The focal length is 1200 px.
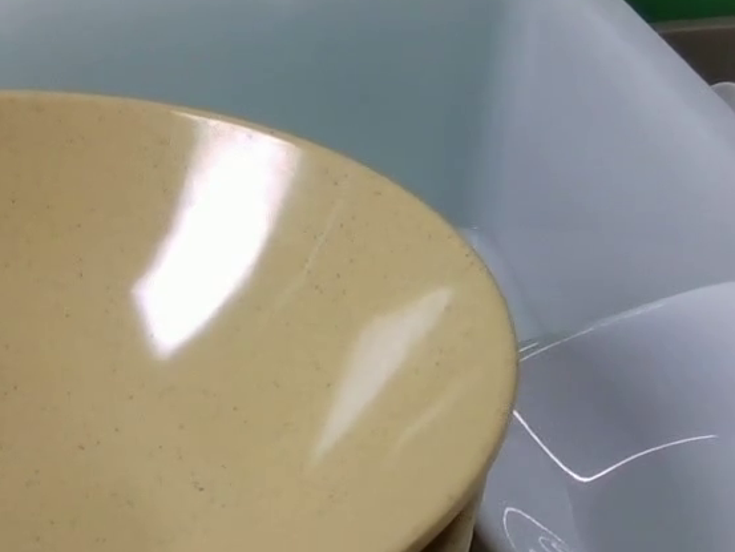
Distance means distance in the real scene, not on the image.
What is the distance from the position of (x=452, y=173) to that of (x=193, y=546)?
383 mm

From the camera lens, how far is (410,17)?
0.593 m

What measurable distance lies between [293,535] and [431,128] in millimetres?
383

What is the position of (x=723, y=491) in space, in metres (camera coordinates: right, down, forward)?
(0.088, 0.054, 0.304)

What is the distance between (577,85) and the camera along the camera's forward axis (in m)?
0.536

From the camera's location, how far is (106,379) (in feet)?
1.072

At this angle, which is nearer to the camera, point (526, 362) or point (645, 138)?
point (526, 362)

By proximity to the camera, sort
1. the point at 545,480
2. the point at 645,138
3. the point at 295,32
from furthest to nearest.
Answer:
the point at 295,32, the point at 645,138, the point at 545,480

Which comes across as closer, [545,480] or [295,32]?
[545,480]

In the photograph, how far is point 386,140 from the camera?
2.049 ft

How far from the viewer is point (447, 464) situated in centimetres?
22.0

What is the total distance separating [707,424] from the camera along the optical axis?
12.36 inches

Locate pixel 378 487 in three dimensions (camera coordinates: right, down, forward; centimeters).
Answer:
(0.2, 4.4, 25.0)

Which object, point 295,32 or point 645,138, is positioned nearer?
point 645,138

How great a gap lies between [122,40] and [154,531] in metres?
0.324

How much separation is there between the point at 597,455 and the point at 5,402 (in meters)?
0.158

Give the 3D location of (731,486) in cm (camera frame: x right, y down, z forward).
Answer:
(9.0, 5.3, 30.4)

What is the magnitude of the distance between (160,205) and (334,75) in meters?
0.278

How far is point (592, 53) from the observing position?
1.715 feet

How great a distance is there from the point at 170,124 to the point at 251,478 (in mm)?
104

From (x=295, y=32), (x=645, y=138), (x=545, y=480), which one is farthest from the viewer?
(x=295, y=32)

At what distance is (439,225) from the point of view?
292 millimetres

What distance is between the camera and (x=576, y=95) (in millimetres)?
535
